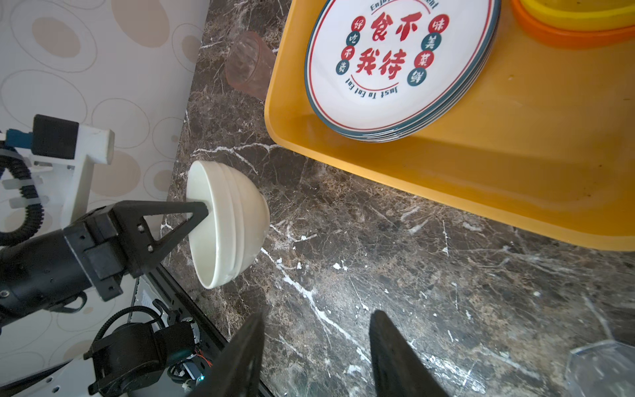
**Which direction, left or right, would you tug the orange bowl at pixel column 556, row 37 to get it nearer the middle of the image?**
left

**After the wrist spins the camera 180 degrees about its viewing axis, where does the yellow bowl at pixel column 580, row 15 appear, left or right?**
left

